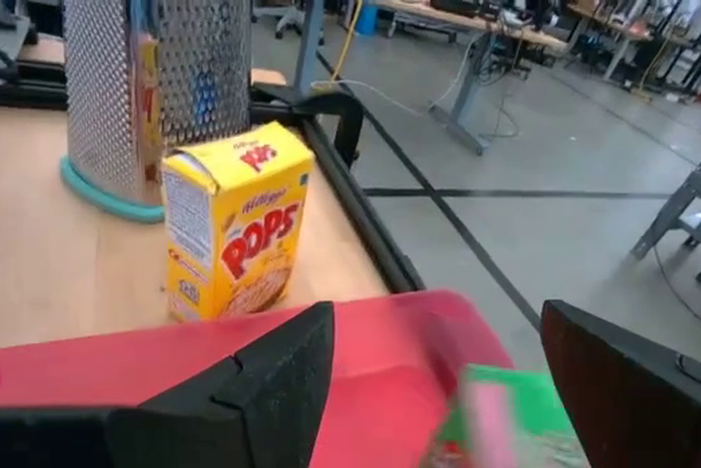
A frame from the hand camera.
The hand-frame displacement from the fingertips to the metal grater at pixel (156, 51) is 17.3 cm left, 7.6 cm up and 22.3 cm forward.
